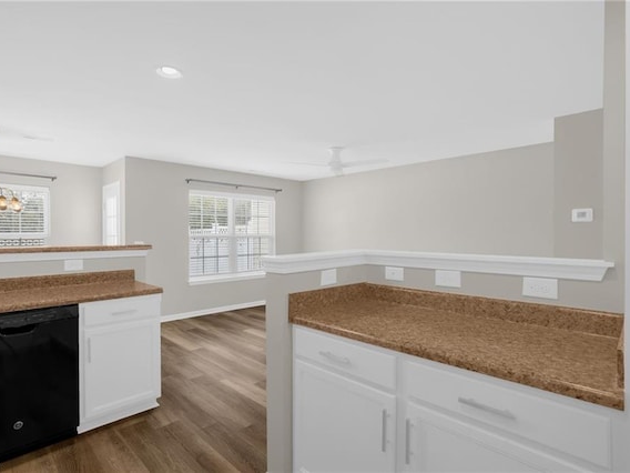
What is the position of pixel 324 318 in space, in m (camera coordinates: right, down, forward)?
(0.05, 0.40, 1.71)

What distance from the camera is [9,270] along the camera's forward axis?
2437 mm

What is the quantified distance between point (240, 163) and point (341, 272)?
12.8 feet

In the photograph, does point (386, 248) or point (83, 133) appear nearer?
point (83, 133)

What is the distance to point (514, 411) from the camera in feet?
3.60

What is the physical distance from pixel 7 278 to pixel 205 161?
324 cm

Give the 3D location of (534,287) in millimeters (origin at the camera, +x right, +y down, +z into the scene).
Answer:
(991, 229, 1593)

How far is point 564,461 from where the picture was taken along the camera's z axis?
103 cm

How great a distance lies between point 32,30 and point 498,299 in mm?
2819

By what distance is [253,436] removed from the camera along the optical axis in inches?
90.8

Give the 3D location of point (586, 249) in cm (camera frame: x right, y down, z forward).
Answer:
(239, 11, 311)

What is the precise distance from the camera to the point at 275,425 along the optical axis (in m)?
1.80

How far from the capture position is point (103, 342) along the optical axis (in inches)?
91.8

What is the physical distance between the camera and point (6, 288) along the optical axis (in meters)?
2.41

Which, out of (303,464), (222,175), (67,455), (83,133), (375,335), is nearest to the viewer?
(375,335)

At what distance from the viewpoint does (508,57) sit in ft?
7.26

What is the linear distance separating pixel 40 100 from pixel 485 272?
353 centimetres

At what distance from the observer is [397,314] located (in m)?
1.77

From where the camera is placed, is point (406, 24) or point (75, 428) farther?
point (75, 428)

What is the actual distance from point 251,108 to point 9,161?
4.20m

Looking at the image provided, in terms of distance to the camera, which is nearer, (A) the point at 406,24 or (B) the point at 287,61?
(A) the point at 406,24

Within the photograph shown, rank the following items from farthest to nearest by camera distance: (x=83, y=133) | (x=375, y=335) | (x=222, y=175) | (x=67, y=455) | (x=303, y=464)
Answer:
1. (x=222, y=175)
2. (x=83, y=133)
3. (x=67, y=455)
4. (x=303, y=464)
5. (x=375, y=335)

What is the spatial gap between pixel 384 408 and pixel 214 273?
506cm
